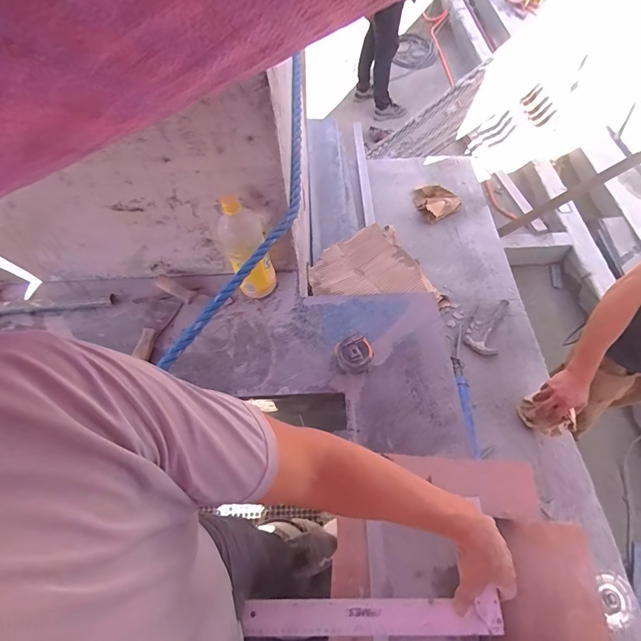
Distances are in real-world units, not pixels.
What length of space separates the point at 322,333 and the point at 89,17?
71.5cm

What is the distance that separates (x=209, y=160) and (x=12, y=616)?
624 millimetres

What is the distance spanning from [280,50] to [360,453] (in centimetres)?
35.8

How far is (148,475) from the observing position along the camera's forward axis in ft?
0.748

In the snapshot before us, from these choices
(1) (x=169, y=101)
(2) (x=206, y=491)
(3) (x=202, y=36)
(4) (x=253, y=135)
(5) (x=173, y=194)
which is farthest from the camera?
(5) (x=173, y=194)

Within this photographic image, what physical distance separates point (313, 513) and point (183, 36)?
1853mm

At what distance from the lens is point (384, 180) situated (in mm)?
1716

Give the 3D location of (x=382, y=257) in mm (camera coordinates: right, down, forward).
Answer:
(232, -233, 1383)

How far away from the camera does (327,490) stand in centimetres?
39.0

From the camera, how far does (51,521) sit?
7.20 inches

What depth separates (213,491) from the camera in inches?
11.29

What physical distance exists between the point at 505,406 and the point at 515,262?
58.10 inches

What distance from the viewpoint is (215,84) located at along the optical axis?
0.214 metres

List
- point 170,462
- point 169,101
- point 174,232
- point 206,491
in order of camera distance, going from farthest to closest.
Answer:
point 174,232 → point 206,491 → point 170,462 → point 169,101

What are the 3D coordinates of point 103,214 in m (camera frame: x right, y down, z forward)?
(-0.422, -0.208, 0.746)

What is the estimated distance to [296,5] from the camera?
0.560 ft

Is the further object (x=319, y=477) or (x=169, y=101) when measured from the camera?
(x=319, y=477)

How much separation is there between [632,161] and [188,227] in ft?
6.605

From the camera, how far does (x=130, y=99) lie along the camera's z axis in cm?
18.1

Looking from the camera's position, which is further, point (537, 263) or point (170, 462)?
point (537, 263)

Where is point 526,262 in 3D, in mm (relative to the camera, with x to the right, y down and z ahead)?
(1291, -363, 2316)

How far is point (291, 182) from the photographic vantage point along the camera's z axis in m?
0.768

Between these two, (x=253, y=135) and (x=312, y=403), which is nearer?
(x=253, y=135)
